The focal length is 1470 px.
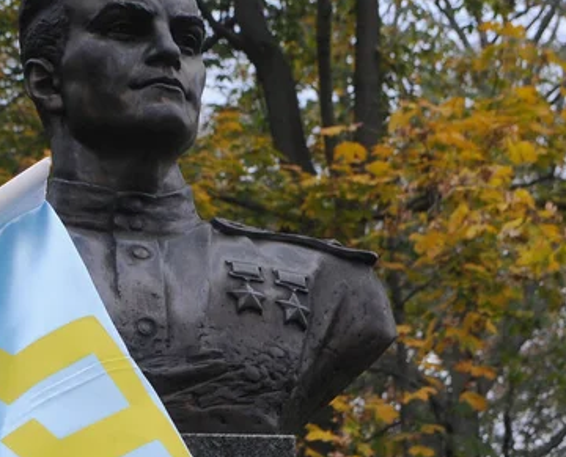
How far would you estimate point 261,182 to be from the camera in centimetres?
879

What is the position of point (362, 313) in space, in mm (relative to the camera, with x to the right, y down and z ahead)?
(183, 196, 3405)

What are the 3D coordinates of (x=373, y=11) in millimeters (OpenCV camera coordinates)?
(589, -1416, 9671)

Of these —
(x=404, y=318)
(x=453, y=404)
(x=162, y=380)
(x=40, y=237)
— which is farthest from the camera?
(x=453, y=404)

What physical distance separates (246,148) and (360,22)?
1.19 meters

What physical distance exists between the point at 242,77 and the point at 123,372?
32.7 feet

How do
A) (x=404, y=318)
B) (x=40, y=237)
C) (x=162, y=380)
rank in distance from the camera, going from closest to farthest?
(x=40, y=237)
(x=162, y=380)
(x=404, y=318)

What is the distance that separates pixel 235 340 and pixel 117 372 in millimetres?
1150

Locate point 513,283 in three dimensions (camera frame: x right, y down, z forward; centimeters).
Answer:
(129, 31, 829)

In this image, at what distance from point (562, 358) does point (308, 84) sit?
4.36 m

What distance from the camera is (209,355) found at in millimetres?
3197

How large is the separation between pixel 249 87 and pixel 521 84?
3.30m

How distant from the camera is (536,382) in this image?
16.0 m

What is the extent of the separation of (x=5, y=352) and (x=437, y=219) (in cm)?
566

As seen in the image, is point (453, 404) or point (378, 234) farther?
point (453, 404)

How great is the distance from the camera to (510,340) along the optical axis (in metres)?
14.1

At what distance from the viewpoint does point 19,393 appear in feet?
6.68

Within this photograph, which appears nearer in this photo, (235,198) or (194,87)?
(194,87)

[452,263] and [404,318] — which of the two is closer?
[452,263]

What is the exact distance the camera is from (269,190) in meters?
8.41

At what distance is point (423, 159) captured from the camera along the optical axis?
7783 millimetres

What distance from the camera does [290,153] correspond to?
9197 millimetres

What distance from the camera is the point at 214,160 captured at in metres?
8.51
